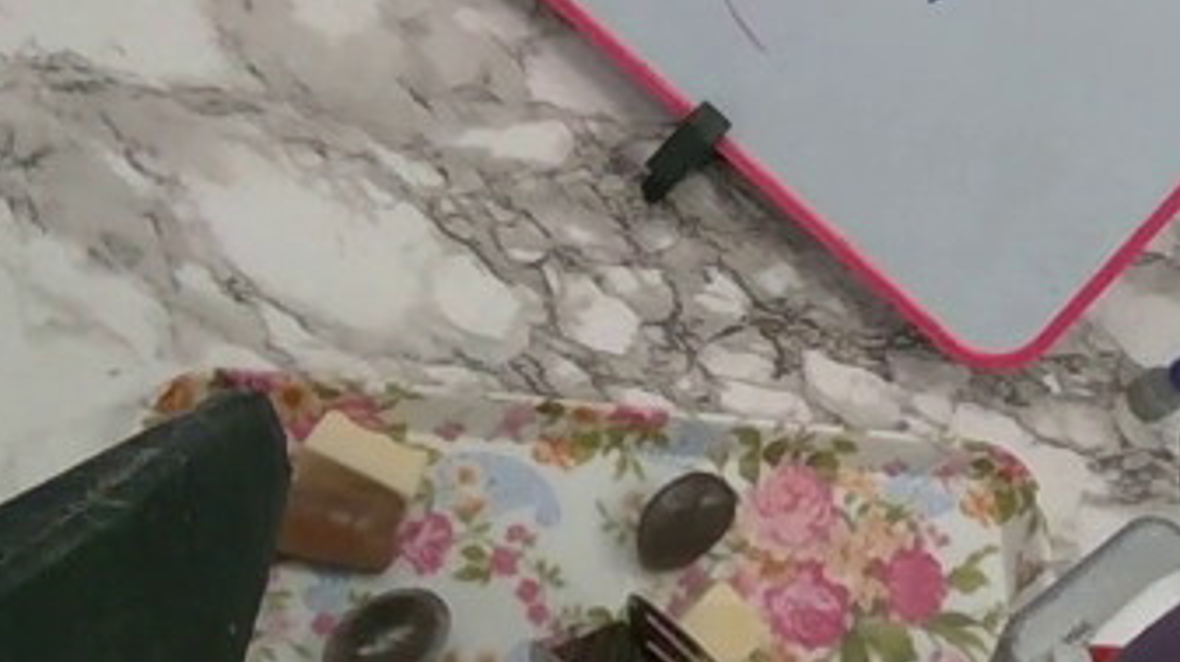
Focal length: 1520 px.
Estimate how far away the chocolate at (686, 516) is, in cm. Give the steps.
Physical size: about 3.6 cm
Opposite edges: (640, 563), (722, 482)
Size in pixels = sqrt((722 - 640)^2 + (563 - 482)^2) = 115 px
Distance = focal length * physical size / size in pixels = 1520 * 3.6 / 115 = 47.6 cm
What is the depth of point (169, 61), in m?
0.501
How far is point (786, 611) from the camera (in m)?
0.493
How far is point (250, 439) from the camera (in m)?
0.140
